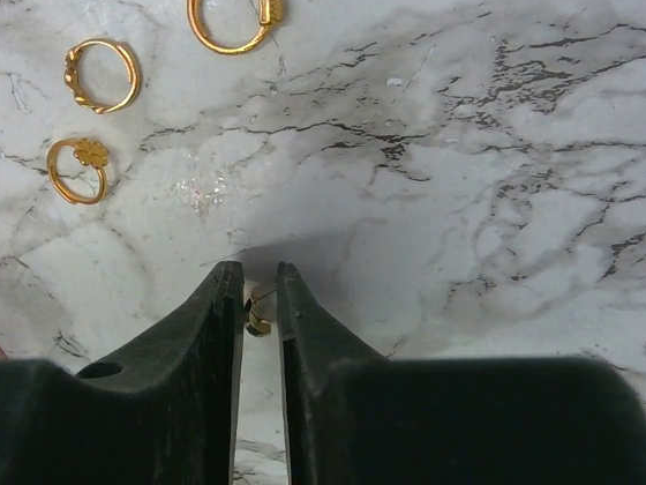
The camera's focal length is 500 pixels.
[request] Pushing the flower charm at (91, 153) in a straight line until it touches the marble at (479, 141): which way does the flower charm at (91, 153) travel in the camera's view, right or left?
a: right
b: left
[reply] a: right
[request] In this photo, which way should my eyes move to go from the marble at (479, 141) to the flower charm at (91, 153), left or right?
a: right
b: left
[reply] b: left
